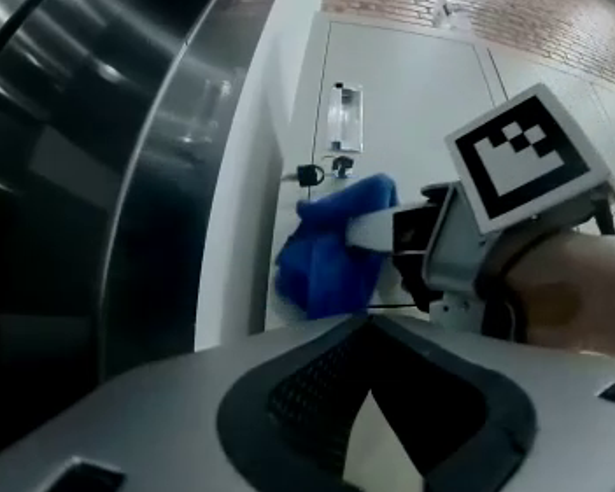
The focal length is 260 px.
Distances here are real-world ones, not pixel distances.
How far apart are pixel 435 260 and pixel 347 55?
0.326 metres

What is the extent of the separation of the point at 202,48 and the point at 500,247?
0.608ft

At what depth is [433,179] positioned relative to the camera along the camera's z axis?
10.56 inches

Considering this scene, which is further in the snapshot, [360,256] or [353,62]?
[353,62]

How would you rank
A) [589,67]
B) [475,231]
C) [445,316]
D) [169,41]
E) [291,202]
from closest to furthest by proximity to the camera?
[169,41]
[475,231]
[445,316]
[291,202]
[589,67]

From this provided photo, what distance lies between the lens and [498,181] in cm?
10.7

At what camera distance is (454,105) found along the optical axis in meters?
0.284

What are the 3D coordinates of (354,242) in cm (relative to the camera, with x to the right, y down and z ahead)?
(3.8, -0.2, 21.5)

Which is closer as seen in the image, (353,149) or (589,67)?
(353,149)

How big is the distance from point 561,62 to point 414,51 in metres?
1.400

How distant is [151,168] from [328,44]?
0.347 m

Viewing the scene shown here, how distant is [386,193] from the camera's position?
8.60 inches

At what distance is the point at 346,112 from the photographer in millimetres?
290

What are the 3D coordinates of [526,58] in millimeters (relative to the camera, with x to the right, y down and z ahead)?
(395, -333, 295)

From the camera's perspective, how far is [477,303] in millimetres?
128

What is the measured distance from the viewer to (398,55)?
12.00 inches

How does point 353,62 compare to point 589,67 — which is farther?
point 589,67

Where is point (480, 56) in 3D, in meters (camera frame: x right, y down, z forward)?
(0.278, -0.306, 0.298)

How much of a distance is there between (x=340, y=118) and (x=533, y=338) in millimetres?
286

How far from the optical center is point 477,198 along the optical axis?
11.5 cm

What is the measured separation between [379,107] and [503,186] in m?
0.235

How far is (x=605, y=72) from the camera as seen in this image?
727 mm

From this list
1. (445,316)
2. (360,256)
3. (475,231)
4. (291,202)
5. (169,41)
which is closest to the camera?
(169,41)
